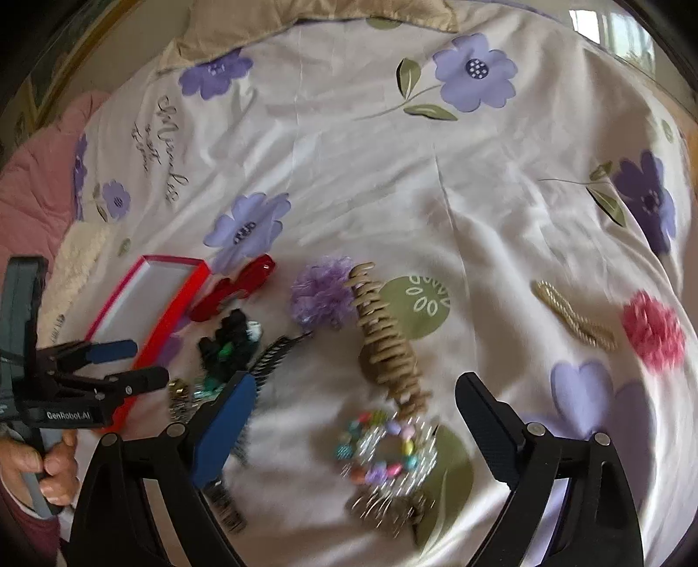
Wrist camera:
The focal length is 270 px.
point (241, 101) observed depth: 0.374 meters
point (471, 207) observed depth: 0.309 meters
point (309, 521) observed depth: 0.134 meters
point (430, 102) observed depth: 0.365 meters
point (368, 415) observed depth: 0.183 meters
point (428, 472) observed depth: 0.146 meters
